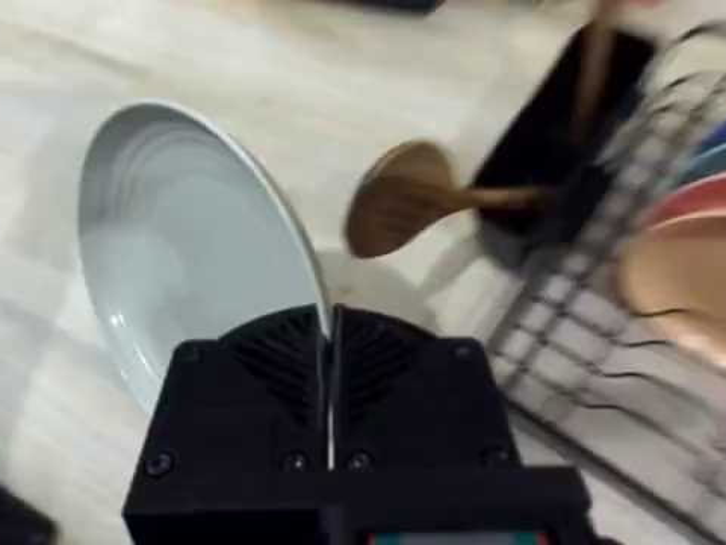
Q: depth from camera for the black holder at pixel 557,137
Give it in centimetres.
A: 37.2 cm, roughly.
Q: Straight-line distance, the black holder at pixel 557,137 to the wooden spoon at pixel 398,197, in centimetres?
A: Roughly 13.7 cm.
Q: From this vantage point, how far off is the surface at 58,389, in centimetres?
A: It's 51.0 cm away.
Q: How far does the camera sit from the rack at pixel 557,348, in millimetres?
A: 460 mm from the camera.
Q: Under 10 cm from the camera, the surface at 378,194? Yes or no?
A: no
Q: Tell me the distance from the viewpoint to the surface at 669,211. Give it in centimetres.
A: Roughly 36.6 cm.
